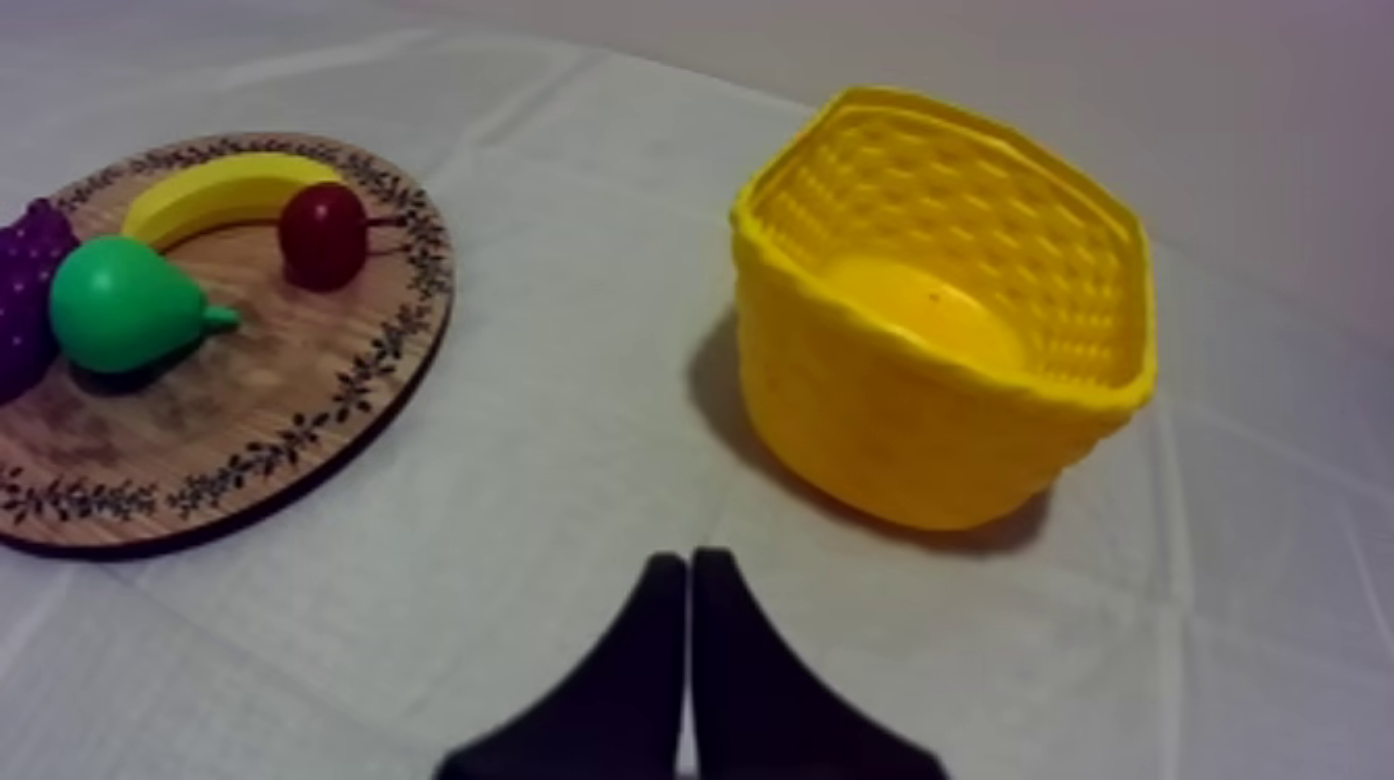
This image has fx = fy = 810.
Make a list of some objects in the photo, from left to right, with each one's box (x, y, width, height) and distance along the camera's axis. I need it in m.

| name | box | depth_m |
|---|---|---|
| round wooden board | [0, 133, 452, 425] | 0.301 |
| green toy pear | [50, 236, 189, 137] | 0.265 |
| yellow toy banana | [120, 151, 222, 100] | 0.370 |
| red toy cherry | [278, 183, 112, 109] | 0.344 |
| yellow basket | [732, 87, 423, 442] | 0.450 |

